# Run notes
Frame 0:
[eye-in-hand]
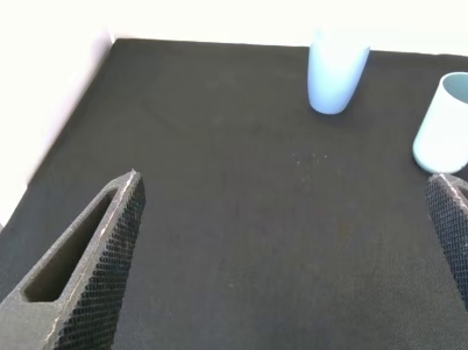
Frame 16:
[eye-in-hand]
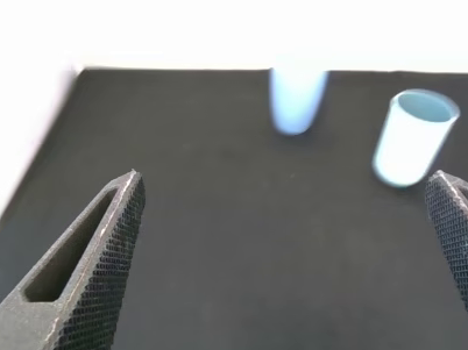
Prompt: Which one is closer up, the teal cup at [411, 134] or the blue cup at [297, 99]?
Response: The teal cup

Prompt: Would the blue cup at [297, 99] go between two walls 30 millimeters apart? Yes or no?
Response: No

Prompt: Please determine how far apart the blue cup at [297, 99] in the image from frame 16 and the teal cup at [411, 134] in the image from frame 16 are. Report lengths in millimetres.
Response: ~157 millimeters

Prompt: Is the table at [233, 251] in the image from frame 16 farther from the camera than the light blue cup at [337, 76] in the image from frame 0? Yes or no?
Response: No

